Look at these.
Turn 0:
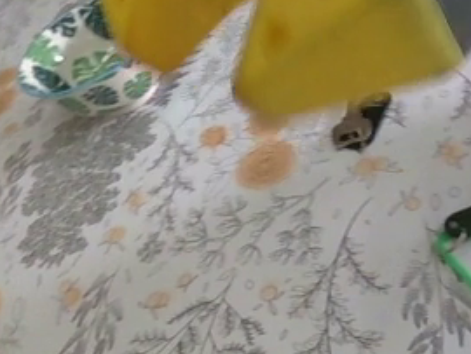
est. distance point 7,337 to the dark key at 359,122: 9.7 inches.
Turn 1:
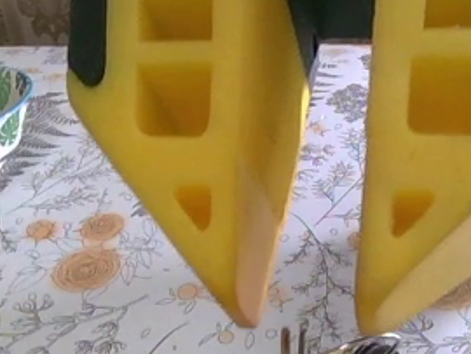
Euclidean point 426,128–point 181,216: 1.4 inches.
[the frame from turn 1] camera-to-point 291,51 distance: 4.8 inches.
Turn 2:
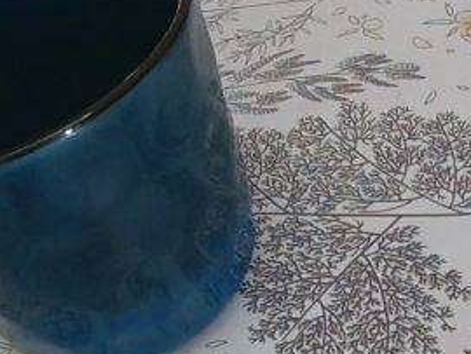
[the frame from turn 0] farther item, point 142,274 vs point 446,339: Point 142,274.
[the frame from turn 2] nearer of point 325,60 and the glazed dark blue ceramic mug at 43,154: The glazed dark blue ceramic mug at 43,154.
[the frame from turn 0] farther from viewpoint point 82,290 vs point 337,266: Point 82,290.
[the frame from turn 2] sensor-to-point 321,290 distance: 7.5 inches.
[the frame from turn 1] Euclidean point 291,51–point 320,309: 9.8 inches.
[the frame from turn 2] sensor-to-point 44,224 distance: 5.4 inches.
